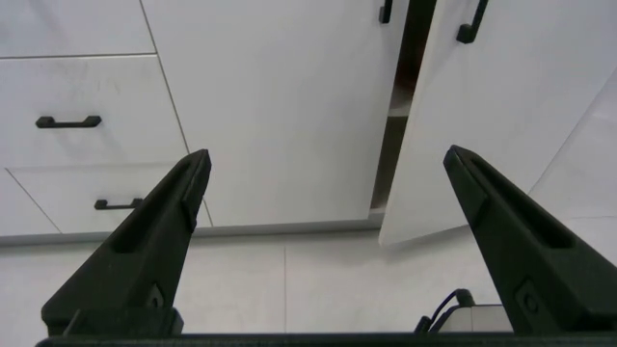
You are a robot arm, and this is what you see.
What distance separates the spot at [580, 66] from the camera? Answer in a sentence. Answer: The spot at [580, 66] sits about 0.560 metres away.
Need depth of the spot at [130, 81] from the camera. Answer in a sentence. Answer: The spot at [130, 81] sits about 0.533 metres away.
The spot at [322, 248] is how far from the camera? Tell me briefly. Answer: Maybe 0.861 metres.
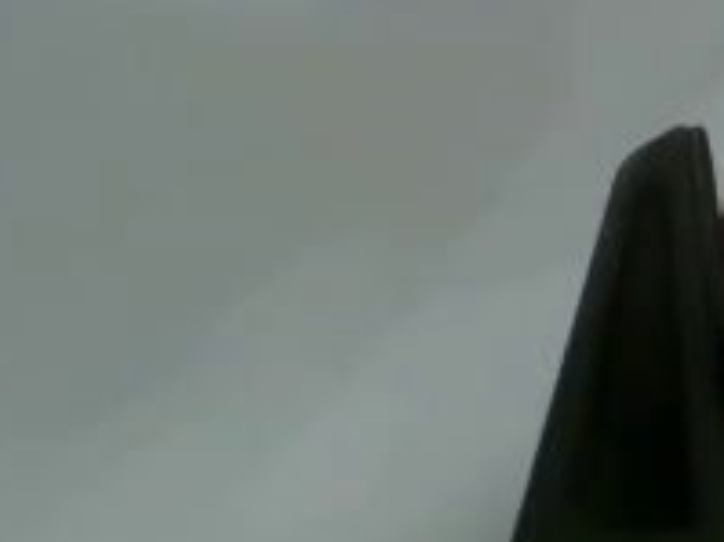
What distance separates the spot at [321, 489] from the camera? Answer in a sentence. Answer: The spot at [321, 489] sits about 0.279 metres away.
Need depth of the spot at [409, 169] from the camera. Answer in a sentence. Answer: The spot at [409, 169] sits about 0.213 metres away.
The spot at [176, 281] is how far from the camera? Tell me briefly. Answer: Maybe 0.197 metres.
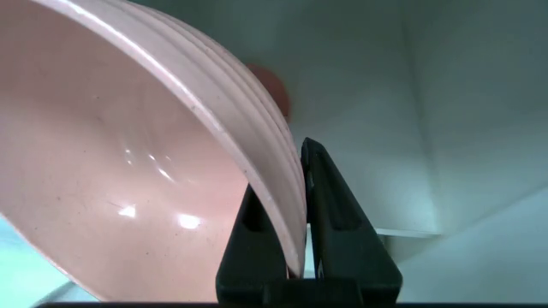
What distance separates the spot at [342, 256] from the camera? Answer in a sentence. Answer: The spot at [342, 256] sits about 0.070 metres away.
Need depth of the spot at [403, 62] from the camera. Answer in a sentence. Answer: The spot at [403, 62] sits about 0.328 metres away.
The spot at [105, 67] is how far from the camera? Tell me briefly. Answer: Maybe 0.119 metres.
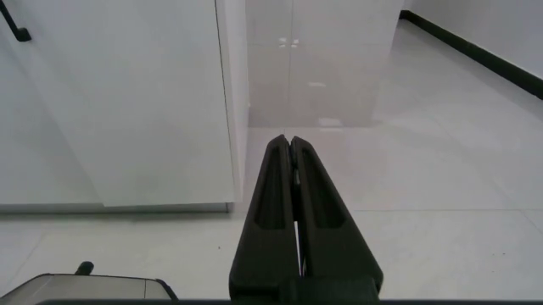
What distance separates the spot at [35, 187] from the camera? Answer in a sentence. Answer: The spot at [35, 187] sits about 0.778 metres away.
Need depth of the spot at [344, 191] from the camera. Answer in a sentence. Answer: The spot at [344, 191] sits about 0.985 metres away.
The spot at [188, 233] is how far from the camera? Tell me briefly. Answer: Maybe 0.854 metres.
